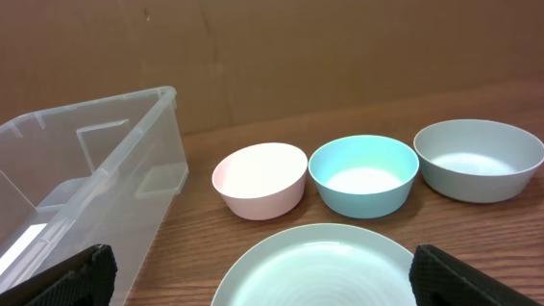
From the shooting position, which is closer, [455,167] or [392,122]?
[455,167]

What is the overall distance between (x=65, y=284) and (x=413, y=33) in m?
0.619

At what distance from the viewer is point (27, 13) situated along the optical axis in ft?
1.739

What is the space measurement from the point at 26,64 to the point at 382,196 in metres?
0.675

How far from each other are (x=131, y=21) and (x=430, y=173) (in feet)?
1.753

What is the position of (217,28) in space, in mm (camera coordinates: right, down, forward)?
(-98, -223, 550)

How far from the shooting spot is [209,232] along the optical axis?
1.212ft

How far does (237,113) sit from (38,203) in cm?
37.3

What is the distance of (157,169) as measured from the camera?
0.374m

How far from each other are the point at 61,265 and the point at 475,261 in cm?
31.3

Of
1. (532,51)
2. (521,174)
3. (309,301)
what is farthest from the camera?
(532,51)

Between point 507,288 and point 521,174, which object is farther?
point 521,174

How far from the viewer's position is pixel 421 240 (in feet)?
1.008

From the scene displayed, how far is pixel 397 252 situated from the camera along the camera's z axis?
28.4 centimetres

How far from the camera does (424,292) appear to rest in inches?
3.56

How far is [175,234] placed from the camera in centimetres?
37.5

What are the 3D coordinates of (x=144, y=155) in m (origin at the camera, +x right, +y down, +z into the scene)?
(-0.142, 0.003, 0.340)

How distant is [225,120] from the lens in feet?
2.081

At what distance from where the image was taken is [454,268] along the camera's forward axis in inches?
3.05

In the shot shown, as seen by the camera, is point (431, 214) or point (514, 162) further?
point (514, 162)

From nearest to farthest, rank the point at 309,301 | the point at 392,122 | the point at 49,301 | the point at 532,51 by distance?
the point at 49,301 → the point at 309,301 → the point at 392,122 → the point at 532,51

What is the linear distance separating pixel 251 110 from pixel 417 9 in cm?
34.3

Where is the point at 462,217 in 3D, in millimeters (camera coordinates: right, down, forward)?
(192, 65, 322)
